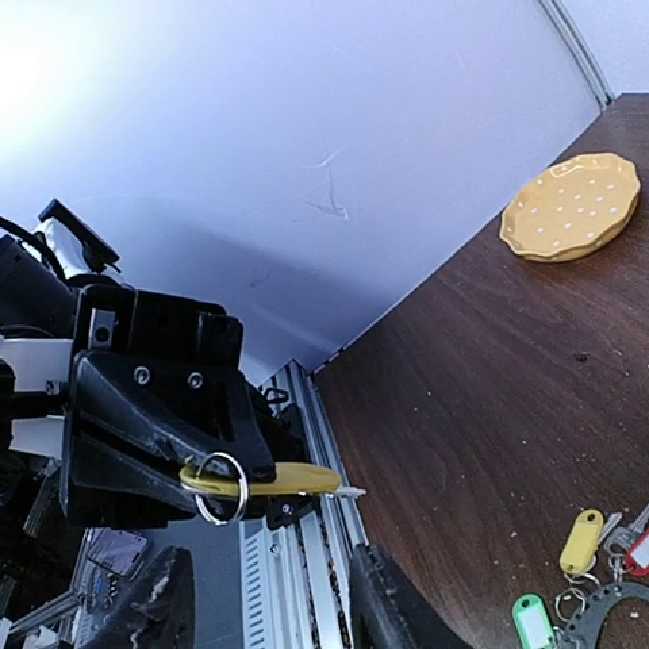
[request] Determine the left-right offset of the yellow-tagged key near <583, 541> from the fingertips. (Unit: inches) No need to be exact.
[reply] With respect to the gripper tips, the lateral displacement of the yellow-tagged key near <583, 541> is 8 inches to the right.
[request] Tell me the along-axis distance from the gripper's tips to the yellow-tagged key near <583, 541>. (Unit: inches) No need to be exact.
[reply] For the fingertips to be even with the yellow-tagged key near <583, 541>, the arm must advance 4 inches.
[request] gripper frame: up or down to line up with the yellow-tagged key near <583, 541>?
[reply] To aim directly at the yellow-tagged key near <583, 541>, the end effector must shift, in its own frame, down.
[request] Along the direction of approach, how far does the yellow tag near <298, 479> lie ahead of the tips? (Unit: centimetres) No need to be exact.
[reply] In the pointing direction, the distance still to close between the jaws and the yellow tag near <298, 479> is 3 centimetres.
